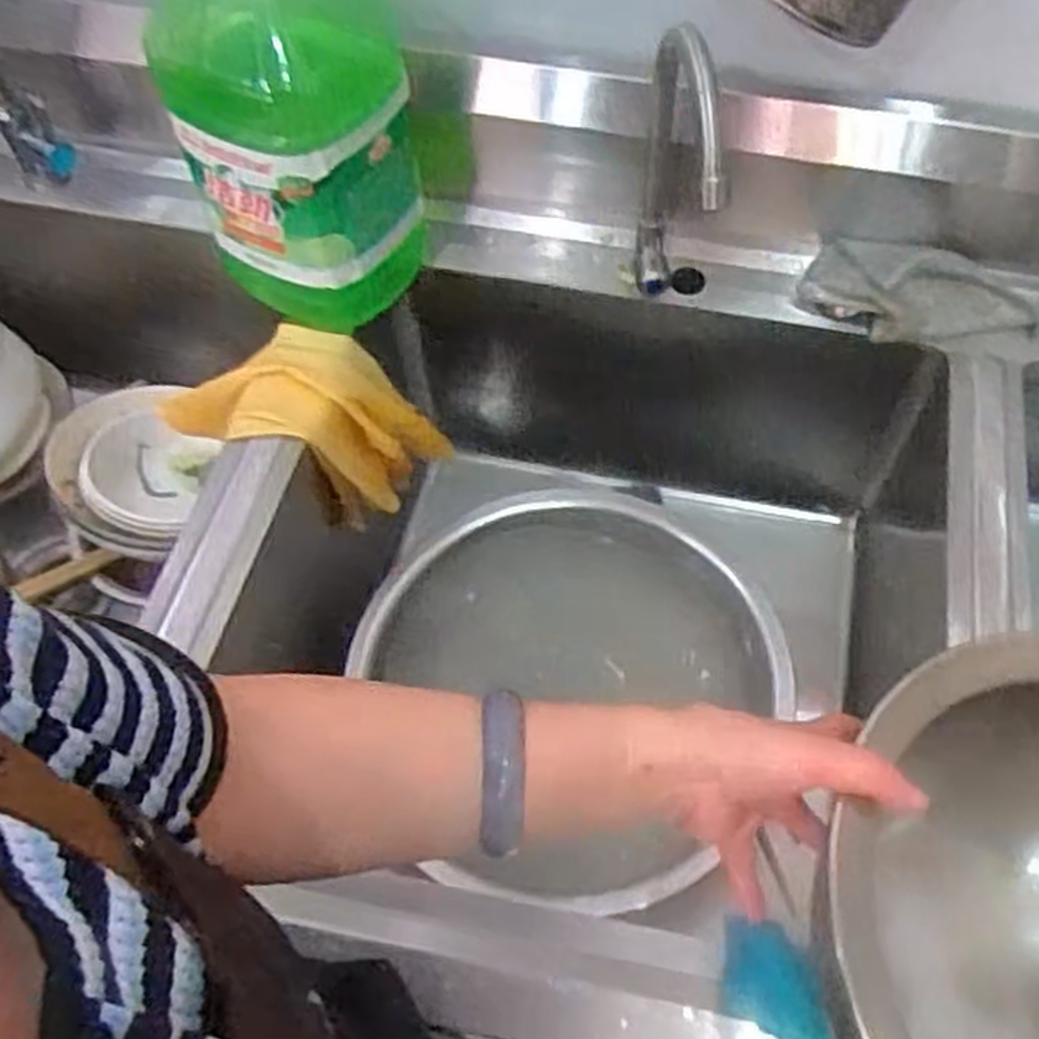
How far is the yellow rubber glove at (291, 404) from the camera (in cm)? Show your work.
Opposite edges: (171, 394), (396, 510)
Actual span ≈ 21.9 cm
Span in the image = √((396 - 171)² + (510 - 394)²) = 253 px
Focal length ≈ 1020 px
Distance = focal length × actual span / span in the image = 1020 × 21.9 / 253 = 88.3 cm
